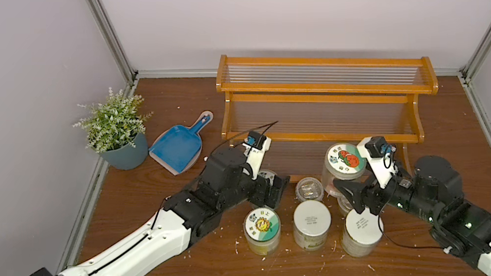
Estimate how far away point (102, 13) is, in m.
1.063
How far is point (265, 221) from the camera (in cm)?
81.1
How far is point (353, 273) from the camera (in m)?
0.829
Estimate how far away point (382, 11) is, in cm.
106.5
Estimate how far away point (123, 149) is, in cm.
91.0
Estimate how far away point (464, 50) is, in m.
1.190
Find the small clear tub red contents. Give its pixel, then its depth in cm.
(308, 188), 89.3 cm
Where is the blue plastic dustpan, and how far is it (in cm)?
(177, 148), 104.8 cm
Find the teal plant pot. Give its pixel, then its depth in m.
(130, 156), 0.915 m
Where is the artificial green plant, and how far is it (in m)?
(114, 122), 0.890 m
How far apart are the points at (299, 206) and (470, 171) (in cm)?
51.8
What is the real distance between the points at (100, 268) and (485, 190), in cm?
93.9
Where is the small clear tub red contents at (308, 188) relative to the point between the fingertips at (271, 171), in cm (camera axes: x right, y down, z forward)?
9.1, 5.5, 6.8
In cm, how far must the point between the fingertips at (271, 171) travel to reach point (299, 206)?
10.3
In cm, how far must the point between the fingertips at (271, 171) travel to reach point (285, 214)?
10.4
